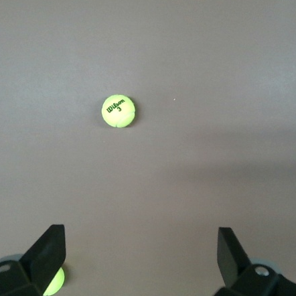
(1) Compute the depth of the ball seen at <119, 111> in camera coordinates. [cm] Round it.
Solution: 52 cm
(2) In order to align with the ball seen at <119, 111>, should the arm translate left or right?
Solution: left
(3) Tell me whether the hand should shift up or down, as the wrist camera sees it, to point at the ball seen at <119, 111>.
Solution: up
